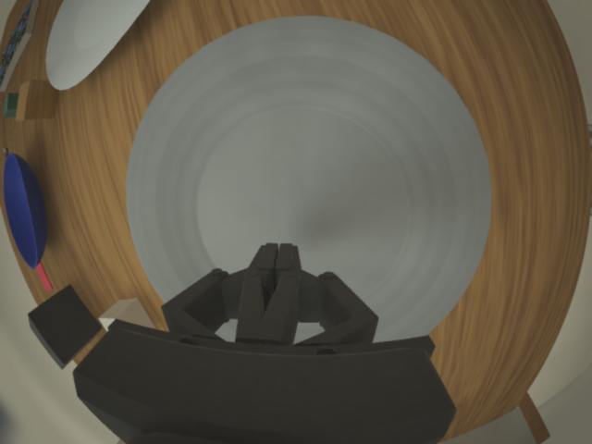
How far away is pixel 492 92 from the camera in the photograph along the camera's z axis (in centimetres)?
10.4

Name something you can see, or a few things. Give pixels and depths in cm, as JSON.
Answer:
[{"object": "bowl", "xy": [35, 209], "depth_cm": 15.2}, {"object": "cube", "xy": [127, 313], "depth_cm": 17.7}, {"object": "box", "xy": [65, 325], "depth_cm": 18.3}, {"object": "plate", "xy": [314, 169], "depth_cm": 13.5}, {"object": "tile", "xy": [43, 277], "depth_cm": 24.0}]

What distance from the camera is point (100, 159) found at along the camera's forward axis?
0.512 feet

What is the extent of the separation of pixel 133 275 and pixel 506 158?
0.34 m

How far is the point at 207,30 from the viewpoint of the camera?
117 millimetres

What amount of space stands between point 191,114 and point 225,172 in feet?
0.14

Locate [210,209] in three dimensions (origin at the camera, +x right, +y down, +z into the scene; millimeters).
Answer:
(-58, -8, 151)

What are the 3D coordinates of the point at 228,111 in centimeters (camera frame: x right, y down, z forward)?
(-4.1, -6.7, 12.7)

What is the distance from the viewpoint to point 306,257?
152mm

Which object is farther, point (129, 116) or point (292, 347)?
point (129, 116)

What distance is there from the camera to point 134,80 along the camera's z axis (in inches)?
5.20

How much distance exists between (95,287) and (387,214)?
1.073 feet

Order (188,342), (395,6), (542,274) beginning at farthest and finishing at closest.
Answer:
(542,274), (395,6), (188,342)

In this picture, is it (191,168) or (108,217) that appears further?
(108,217)

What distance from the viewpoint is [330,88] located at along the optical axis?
0.12 metres

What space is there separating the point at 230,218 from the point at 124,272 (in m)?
0.15

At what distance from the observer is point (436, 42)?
0.10 m

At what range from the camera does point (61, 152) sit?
0.16m
